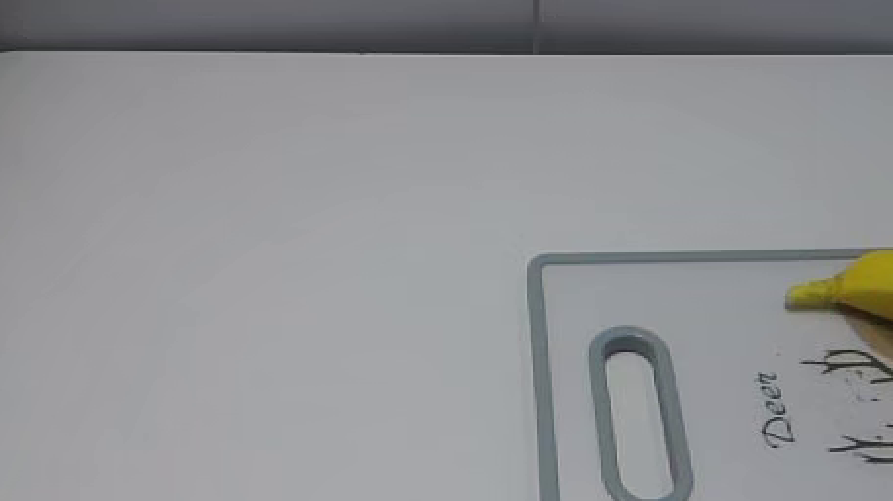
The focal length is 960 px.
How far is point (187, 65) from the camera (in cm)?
66.5
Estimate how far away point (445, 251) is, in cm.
53.5
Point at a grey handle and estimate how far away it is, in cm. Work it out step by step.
Location: (639, 341)
Opposite edges: (596, 425), (681, 415)
Span in the image = √((681 - 596)² + (425 - 415)²) = 86 px
Physical span ≈ 4.1 cm
Distance from the camera = focal length × physical span / span in the image = 960 × 4.1 / 86 = 45.8 cm
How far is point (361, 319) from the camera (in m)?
0.50
